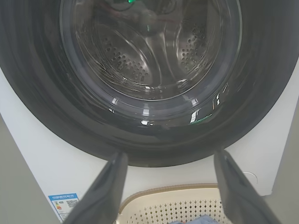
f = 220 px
Depth-wise, the surface at 295,184 or the door at 22,71: which comes first? Answer in JSON.
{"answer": "door at 22,71"}
what is distance of the surface at 286,159 to the camera
Answer in cm. Answer in JSON.
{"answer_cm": 69.1}
Does the camera see the surface at 146,61 at a greater distance than the surface at 250,1? Answer in JSON.
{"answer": true}
